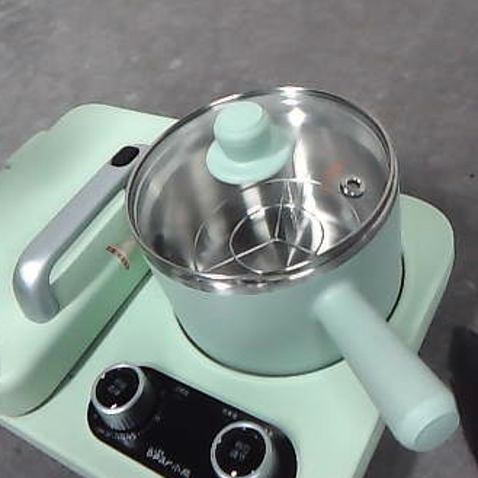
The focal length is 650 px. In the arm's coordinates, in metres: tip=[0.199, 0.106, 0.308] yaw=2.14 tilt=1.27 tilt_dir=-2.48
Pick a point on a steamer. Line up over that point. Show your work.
Steamer: pixel (270, 234)
Spot straight below the gripper: below the picture
Offset right in the picture ~ -0.016 m
Offset up in the picture ~ 0.209 m
Picture right, in the arm's axes = (cos(yaw), sin(yaw)) = (cos(2.14), sin(2.14)) = (-0.539, 0.842)
Picture up, in the arm's axes = (-sin(yaw), cos(yaw)) = (-0.842, -0.539)
Move = offset right * picture right + offset up * picture up = -0.016 * (-0.539, 0.842) + 0.209 * (-0.842, -0.539) = (-0.167, -0.126) m
New position = tip + move = (0.199, 0.106) + (-0.167, -0.126) = (0.032, -0.020) m
Length of the move = sqrt((-0.167)**2 + (-0.126)**2) = 0.209 m
Lined up to begin with (within 0.02 m)? 0.209 >= 0.02, so no
